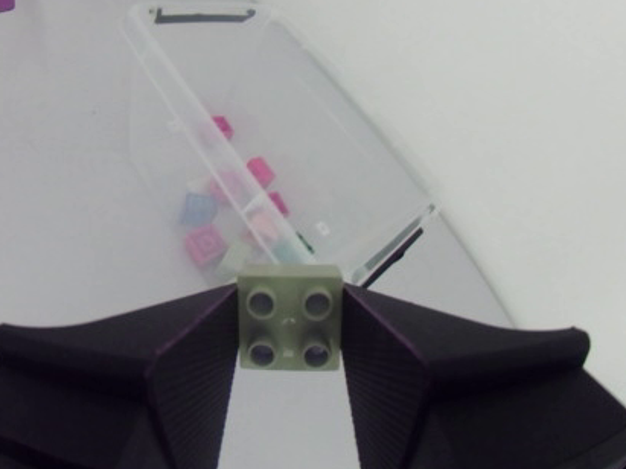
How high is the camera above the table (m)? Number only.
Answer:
0.317
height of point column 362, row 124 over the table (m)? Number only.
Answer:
0.157
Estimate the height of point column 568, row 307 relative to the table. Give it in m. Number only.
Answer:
0.115
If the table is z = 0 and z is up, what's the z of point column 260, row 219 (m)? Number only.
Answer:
0.172
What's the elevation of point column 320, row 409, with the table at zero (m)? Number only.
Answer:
0.000
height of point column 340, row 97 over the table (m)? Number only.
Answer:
0.157
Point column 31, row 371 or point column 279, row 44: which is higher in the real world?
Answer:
point column 31, row 371
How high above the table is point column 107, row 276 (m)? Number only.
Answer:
0.000
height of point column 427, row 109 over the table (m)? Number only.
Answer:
0.109
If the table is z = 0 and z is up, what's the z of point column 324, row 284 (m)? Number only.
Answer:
0.241
